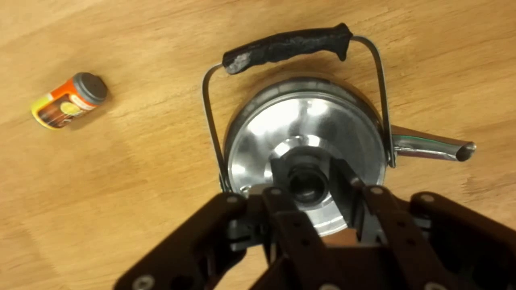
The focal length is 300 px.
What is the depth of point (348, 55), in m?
0.231
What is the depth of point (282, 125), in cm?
16.9
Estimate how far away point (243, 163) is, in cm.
17.5
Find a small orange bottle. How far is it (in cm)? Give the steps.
Pixel: (70, 101)
Endpoints: (39, 122), (102, 79)
Span in the image = √((102 − 39)² + (122 − 79)²) = 76 px
Real span ≈ 5.9 cm
Depth = focal length × real span / span in the image = 300 × 5.9 / 76 = 23.3 cm
